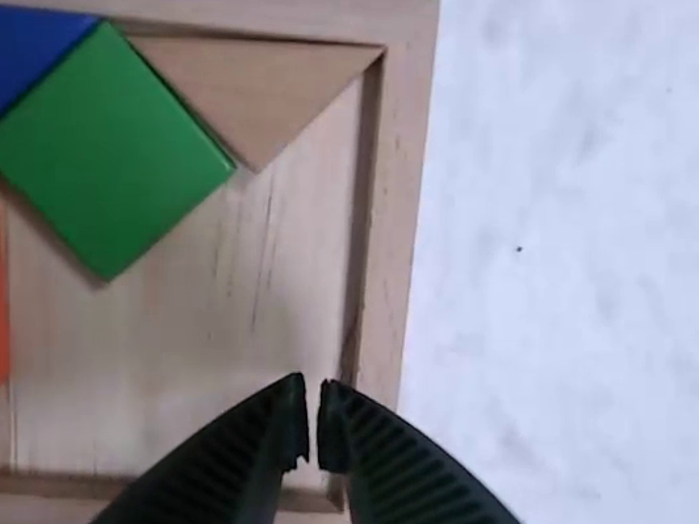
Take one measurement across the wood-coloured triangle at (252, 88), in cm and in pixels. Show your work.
True span ≈ 2.3 cm
Edge pixels: (248, 166), (255, 39)
Span in the image = √((255 - 248)² + (166 - 39)²) = 127 px
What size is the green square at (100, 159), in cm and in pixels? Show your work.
True span ≈ 3.5 cm
Edge pixels: (42, 213), (171, 94)
Span in the image = √((171 - 42)² + (213 - 94)²) = 176 px
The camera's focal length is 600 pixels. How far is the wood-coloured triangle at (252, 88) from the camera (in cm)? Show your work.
Depth = focal length × true span / span in the image = 600 × 2.3 / 127 = 10.9 cm
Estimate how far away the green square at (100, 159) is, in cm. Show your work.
Depth = focal length × true span / span in the image = 600 × 3.5 / 176 = 11.9 cm
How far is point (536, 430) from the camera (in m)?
0.144
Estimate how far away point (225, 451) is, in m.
0.102
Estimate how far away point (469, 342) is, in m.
0.137
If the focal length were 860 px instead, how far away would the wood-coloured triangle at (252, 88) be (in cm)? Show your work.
Depth = focal length × true span / span in the image = 860 × 2.3 / 127 = 15.6 cm
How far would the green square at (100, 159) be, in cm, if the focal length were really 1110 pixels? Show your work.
Depth = focal length × true span / span in the image = 1110 × 3.5 / 176 = 22.1 cm
